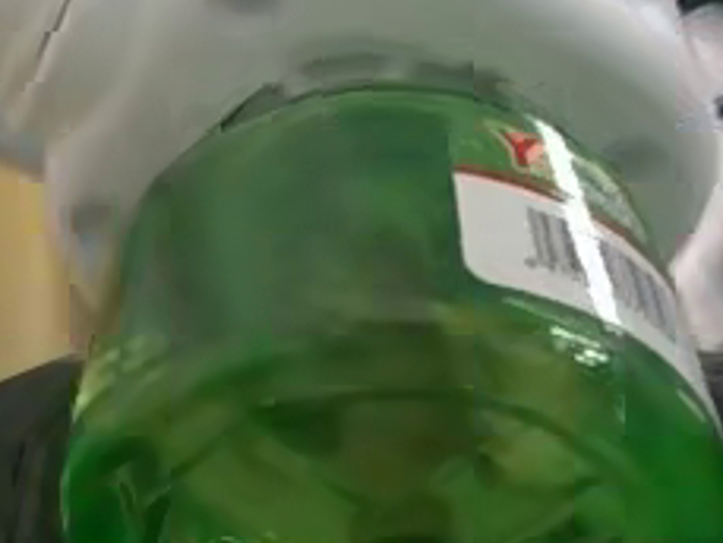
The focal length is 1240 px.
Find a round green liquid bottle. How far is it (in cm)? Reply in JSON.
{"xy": [402, 481], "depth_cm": 7.6}
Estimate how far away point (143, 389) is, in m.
0.07
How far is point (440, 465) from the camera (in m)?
0.07
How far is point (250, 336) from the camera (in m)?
0.07
